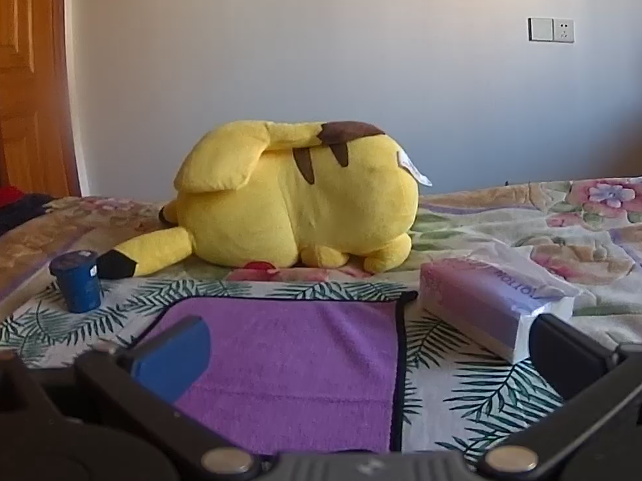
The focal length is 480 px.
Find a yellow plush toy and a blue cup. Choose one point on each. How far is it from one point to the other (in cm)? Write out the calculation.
Yellow plush toy: at (317, 194), depth ≈ 67.4 cm
Blue cup: at (74, 271), depth ≈ 48.4 cm
Gap in the image plane ≈ 28.6 cm
Depth gap = 67.4 - 48.4 = 19.0 cm
Distance = √(gap in the image plane² + depth gap²) = √(28.6² + 19.0²) = 34.3 cm
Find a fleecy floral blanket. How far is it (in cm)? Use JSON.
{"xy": [614, 235], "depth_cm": 73.2}
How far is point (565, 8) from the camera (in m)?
1.452
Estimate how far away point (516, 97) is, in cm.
155.3
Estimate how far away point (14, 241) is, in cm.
67.0
